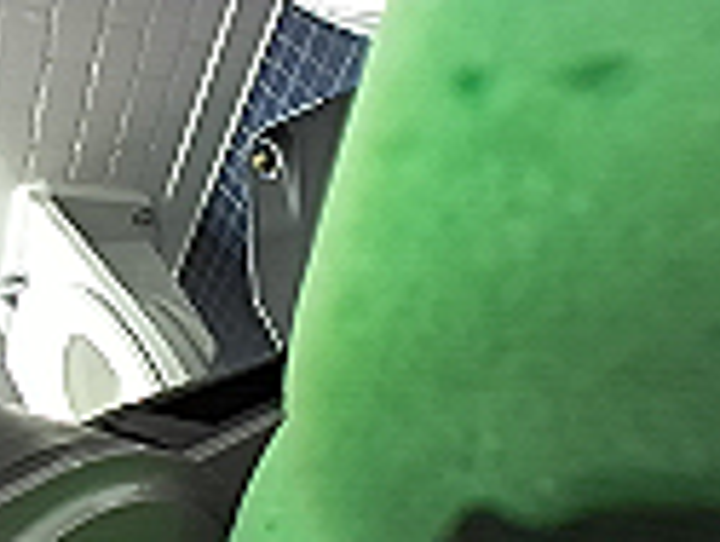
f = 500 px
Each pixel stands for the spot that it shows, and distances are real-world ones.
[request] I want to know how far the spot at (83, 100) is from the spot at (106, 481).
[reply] 90.5 cm
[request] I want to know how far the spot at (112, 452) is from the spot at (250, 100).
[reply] 106.0 cm
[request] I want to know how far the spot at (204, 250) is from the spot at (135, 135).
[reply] 35.3 cm
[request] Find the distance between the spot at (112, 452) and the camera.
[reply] 15.9 cm
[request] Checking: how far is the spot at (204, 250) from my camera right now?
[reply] 125.3 cm
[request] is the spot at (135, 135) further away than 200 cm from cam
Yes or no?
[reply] no
